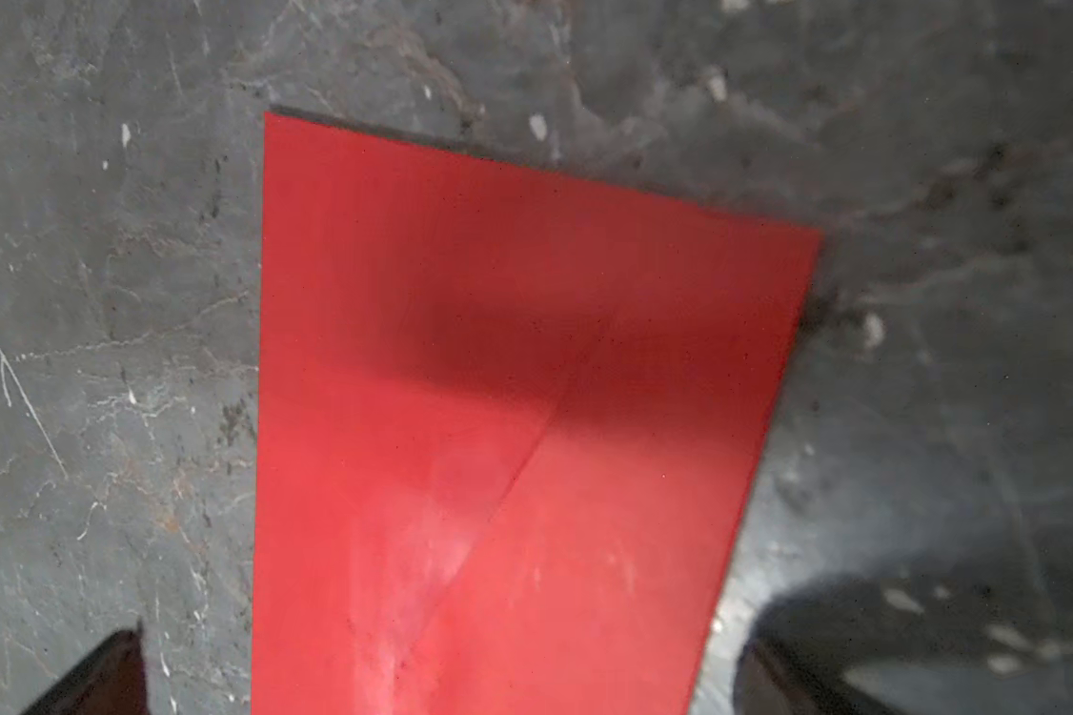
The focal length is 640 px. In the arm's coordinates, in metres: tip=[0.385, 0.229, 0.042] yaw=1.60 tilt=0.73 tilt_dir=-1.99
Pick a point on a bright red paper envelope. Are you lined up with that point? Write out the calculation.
Bright red paper envelope: pixel (525, 337)
Spot straight below the gripper: (534, 569)
Error right in the image ≈ -0.002 m
Error up in the image ≈ 0.041 m
Image right, in the arm's axes = (cos(yaw), sin(yaw)) = (cos(1.60), sin(1.60)) = (-0.029, 1.000)
Image up, in the arm's axes = (-sin(yaw), cos(yaw)) = (-1.000, -0.029)
Move = error right * image right + error up * image up = -0.002 * (-0.029, 1.000) + 0.041 * (-1.000, -0.029) = (-0.041, -0.003) m
Target = tip + move = (0.385, 0.229) + (-0.041, -0.003) = (0.344, 0.226) m
Length of the move = sqrt((-0.041)^2 + (-0.003)^2) = 0.041 m
Lined up (within 0.02 m)? 0.041 >= 0.02, so no
